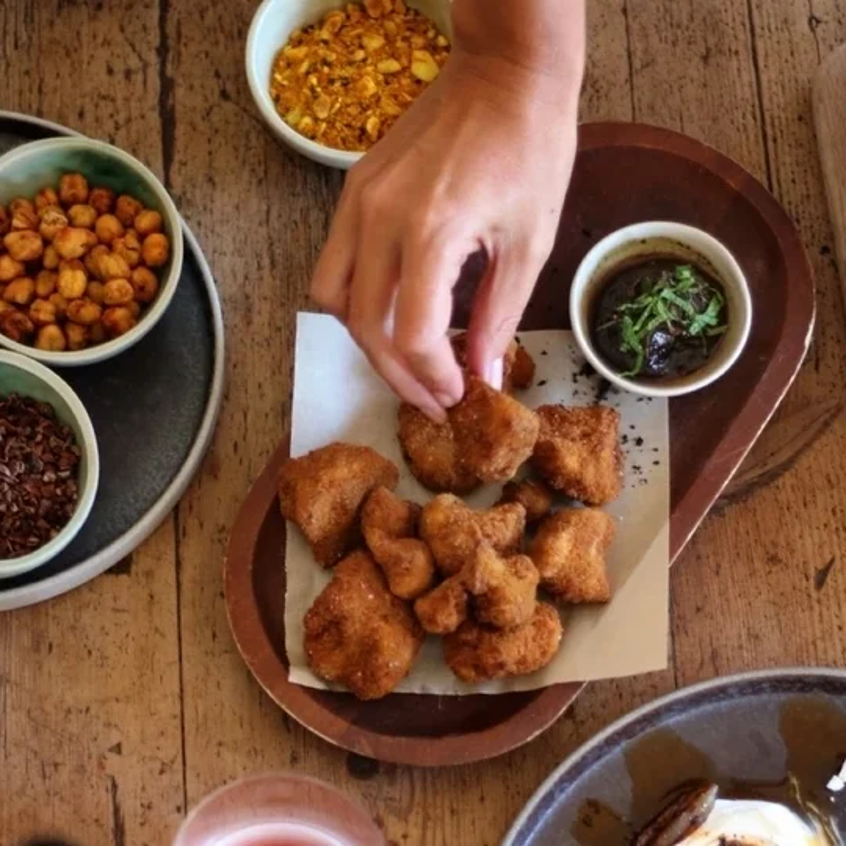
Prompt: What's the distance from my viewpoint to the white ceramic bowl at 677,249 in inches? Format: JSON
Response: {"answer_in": 35.1}

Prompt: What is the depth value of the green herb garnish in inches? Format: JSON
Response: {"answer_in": 34.4}

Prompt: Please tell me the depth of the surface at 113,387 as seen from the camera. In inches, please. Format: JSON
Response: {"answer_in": 35.0}

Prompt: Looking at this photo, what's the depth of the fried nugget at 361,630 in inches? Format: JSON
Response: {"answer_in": 33.2}

